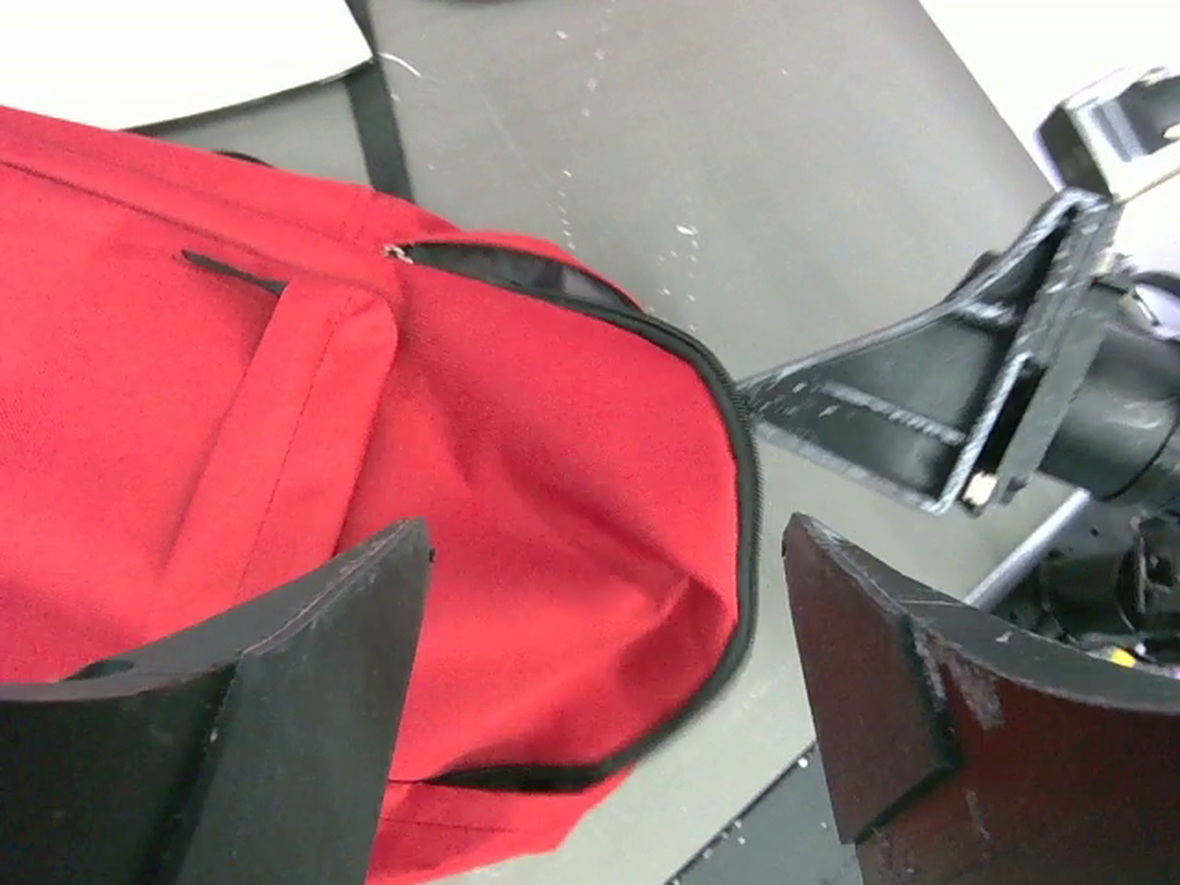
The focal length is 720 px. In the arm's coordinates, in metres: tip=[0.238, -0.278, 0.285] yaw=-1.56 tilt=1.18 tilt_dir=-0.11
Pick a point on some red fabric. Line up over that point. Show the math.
Red fabric: pixel (211, 434)
Spot straight below the gripper: (494, 602)
Error right in the picture: about -0.126 m
Error up in the picture: about 0.069 m
Picture right, in the arm's axes = (cos(yaw), sin(yaw)) = (cos(-1.56), sin(-1.56)) = (0.011, -1.000)
Picture up, in the arm's axes = (-sin(yaw), cos(yaw)) = (1.000, 0.011)
Move = error right * picture right + error up * picture up = -0.126 * (0.011, -1.000) + 0.069 * (1.000, 0.011) = (0.068, 0.127) m
Target = tip + move = (0.238, -0.278) + (0.068, 0.127) = (0.306, -0.151) m
Length of the move = sqrt(0.068^2 + 0.127^2) = 0.144 m
Lined up before moving (within 0.02 m)? 0.144 >= 0.02, so no
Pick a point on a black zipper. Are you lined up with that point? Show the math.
Black zipper: pixel (522, 778)
Spot straight below the gripper: (494, 602)
Error right in the picture: about 0.020 m
Error up in the picture: about -0.077 m
Picture right, in the arm's axes = (cos(yaw), sin(yaw)) = (cos(-1.56), sin(-1.56)) = (0.011, -1.000)
Picture up, in the arm's axes = (-sin(yaw), cos(yaw)) = (1.000, 0.011)
Move = error right * picture right + error up * picture up = 0.020 * (0.011, -1.000) + (-0.077) * (1.000, 0.011) = (-0.077, -0.021) m
Target = tip + move = (0.238, -0.278) + (-0.077, -0.021) = (0.161, -0.299) m
Length of the move = sqrt((-0.077)^2 + (-0.021)^2) = 0.080 m
Lined up (within 0.02 m)? 0.080 >= 0.02, so no
